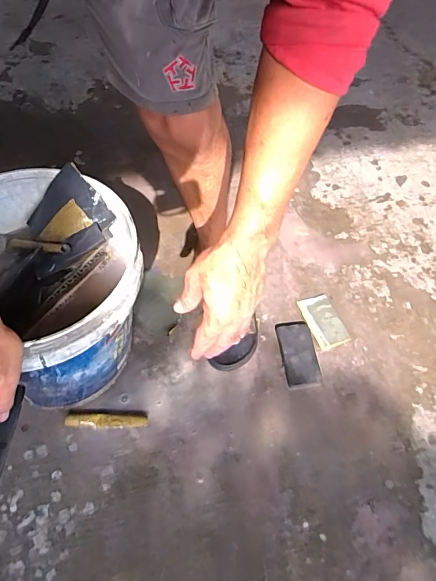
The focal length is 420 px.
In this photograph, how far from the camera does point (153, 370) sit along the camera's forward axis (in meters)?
0.819

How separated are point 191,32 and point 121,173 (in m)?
0.669

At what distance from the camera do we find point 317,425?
0.811 m

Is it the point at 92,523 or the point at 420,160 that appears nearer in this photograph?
the point at 92,523

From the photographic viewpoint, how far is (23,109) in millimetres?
1181

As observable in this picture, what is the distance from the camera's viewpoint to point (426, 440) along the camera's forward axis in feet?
2.694

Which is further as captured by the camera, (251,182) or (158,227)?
(158,227)

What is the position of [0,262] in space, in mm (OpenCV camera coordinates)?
(-370, -49, 686)

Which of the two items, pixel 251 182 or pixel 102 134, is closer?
pixel 251 182

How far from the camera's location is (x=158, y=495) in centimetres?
71.6

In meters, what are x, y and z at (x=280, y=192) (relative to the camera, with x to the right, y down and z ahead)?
(0.061, -0.097, 0.402)

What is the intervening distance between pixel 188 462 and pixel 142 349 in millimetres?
221

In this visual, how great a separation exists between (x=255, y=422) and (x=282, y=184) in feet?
1.721

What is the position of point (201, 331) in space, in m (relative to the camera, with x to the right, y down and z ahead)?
(-0.020, 0.045, 0.480)

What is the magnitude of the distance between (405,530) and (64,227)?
736 millimetres

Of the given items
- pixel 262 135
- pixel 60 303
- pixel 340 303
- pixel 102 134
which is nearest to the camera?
pixel 262 135

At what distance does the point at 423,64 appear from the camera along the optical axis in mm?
1569

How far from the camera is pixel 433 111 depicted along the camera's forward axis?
139.6cm

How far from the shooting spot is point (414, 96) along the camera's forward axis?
4.799 ft

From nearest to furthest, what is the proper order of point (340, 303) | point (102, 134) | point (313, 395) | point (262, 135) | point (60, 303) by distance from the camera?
point (262, 135) → point (60, 303) → point (313, 395) → point (340, 303) → point (102, 134)

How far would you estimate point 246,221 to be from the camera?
0.411 meters

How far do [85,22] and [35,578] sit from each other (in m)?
1.609

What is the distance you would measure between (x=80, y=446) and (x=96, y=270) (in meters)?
0.308
